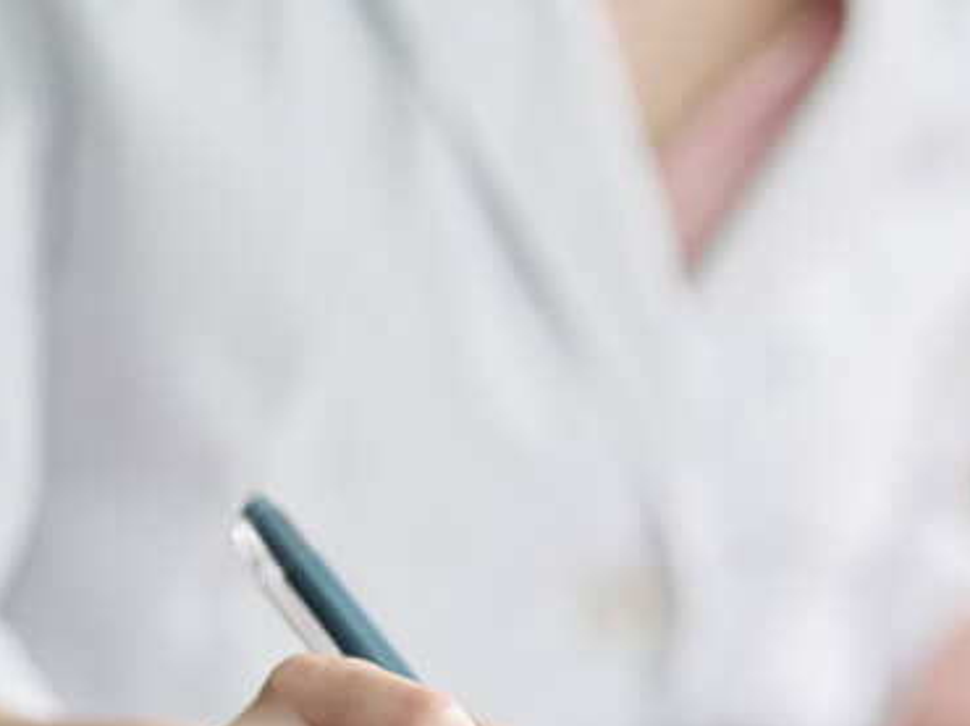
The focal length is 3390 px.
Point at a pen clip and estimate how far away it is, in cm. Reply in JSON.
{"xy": [279, 588], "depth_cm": 72.5}
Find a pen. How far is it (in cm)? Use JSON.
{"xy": [368, 643], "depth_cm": 71.4}
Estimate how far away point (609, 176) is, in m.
1.01
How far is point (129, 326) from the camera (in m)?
0.98
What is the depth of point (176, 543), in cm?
100.1
